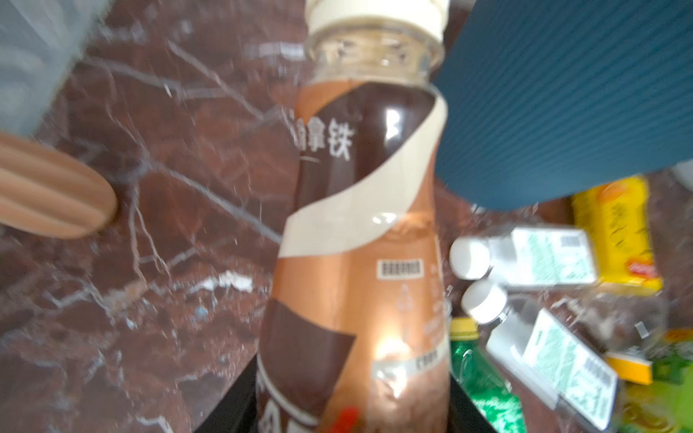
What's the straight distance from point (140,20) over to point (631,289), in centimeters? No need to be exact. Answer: The distance is about 63 centimetres.
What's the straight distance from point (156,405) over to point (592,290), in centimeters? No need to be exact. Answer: The distance is about 48 centimetres.
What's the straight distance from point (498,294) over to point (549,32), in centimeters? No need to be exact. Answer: The distance is about 20 centimetres.
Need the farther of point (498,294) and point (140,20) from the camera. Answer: I'd go with point (140,20).
